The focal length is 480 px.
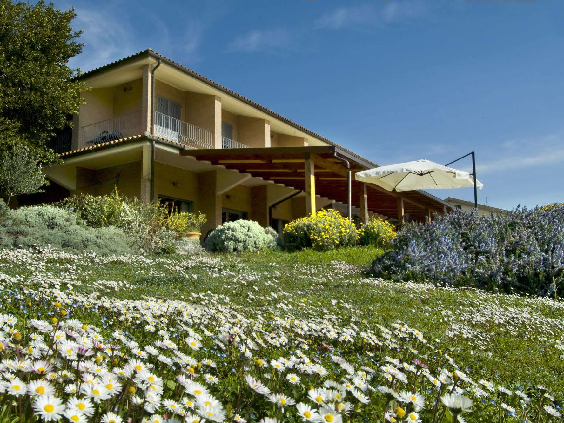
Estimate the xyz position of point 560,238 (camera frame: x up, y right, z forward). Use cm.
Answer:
(-48, 503, 856)

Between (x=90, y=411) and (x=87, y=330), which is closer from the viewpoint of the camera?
(x=90, y=411)

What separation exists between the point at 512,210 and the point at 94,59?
46.1 ft

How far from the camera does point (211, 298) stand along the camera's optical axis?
4972mm

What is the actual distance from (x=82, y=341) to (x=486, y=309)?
523 cm

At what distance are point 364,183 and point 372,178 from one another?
9.92 feet

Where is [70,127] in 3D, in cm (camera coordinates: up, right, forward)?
(304, -767, 1747)

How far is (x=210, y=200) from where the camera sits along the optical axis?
17.4 metres

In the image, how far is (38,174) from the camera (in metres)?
13.5

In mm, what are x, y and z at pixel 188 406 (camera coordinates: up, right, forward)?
(-587, -282, 1442)

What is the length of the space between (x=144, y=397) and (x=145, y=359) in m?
0.99

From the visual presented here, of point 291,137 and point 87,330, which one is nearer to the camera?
point 87,330

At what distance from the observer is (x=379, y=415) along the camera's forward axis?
6.51 feet

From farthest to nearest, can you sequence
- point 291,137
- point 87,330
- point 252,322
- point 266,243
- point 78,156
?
point 291,137, point 78,156, point 266,243, point 252,322, point 87,330

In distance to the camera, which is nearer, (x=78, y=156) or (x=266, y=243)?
(x=266, y=243)

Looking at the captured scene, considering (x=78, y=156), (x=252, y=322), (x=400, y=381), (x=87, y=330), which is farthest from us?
(x=78, y=156)

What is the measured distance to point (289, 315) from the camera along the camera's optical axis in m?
4.20

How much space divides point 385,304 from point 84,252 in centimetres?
566

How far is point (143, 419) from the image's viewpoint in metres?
1.39

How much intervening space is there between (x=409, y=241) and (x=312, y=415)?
26.2 ft

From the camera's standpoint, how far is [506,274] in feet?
27.3

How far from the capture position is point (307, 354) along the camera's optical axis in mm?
3049

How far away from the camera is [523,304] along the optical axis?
669cm
